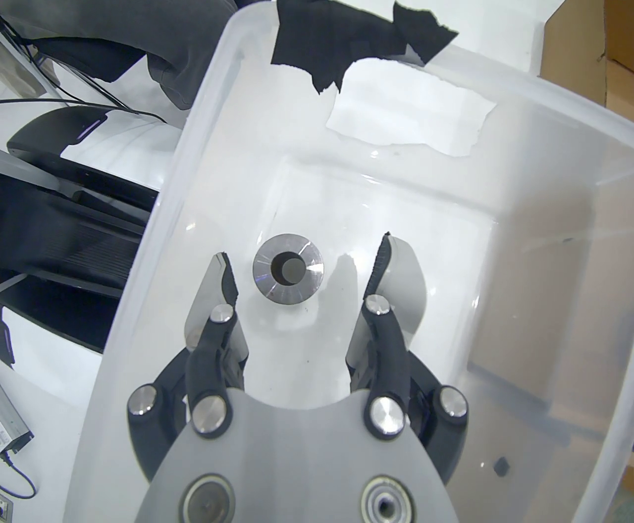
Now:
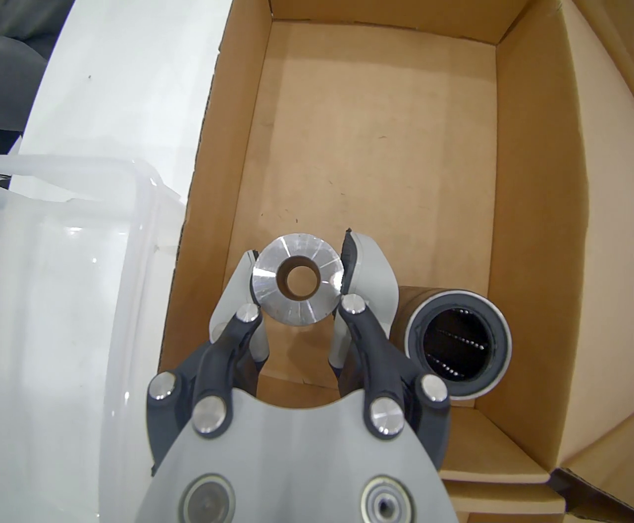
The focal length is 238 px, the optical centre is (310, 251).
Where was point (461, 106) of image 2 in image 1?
out of view
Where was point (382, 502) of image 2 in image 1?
on the gripper
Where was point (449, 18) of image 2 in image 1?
out of view
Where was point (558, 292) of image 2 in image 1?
out of view
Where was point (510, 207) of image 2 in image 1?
out of view
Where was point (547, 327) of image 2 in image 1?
out of view
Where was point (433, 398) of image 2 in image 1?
on the gripper
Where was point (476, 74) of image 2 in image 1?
out of view
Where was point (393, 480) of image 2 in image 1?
on the gripper
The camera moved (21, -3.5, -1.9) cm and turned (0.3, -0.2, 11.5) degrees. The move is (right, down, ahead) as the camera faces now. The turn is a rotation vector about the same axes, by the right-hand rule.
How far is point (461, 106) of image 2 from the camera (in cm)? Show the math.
In image 1: out of view, so can't triangulate
Estimated depth ≈ 18.6 cm
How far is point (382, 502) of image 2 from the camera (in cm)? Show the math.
In image 1: it moves with the camera, so can't triangulate
Estimated depth ≈ 4.5 cm
